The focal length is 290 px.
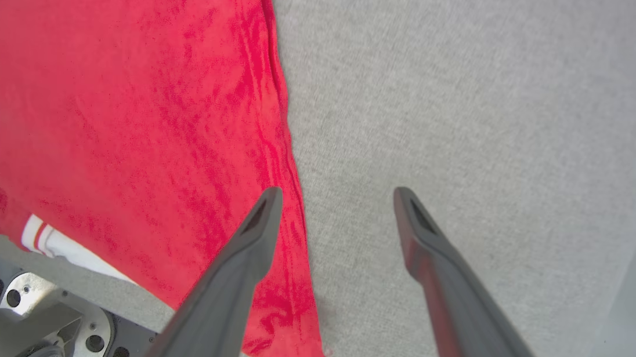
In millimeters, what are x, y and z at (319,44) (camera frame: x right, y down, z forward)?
(1, -93, 197)

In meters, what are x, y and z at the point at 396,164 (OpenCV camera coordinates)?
(0.055, -0.010, 0.197)

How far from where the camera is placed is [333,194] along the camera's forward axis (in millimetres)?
198

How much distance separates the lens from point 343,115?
197 millimetres

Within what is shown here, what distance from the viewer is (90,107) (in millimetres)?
196

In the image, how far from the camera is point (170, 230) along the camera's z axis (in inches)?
7.95

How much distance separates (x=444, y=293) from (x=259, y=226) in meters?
0.06

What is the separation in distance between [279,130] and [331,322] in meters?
0.14

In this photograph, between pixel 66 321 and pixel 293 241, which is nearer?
pixel 293 241

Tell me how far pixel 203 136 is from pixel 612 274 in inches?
13.07

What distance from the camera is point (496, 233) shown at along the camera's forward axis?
0.20 metres

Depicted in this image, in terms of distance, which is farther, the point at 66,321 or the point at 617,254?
the point at 66,321

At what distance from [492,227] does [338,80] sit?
0.504 feet

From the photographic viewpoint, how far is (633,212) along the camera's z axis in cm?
20.7

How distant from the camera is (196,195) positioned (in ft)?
0.65

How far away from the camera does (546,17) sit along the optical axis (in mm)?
202

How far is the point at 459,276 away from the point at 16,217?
29.3cm

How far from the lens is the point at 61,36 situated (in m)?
0.20

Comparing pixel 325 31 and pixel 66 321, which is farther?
pixel 66 321

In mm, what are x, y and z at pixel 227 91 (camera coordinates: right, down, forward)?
(-60, -58, 193)

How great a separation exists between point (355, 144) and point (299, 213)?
0.06 meters
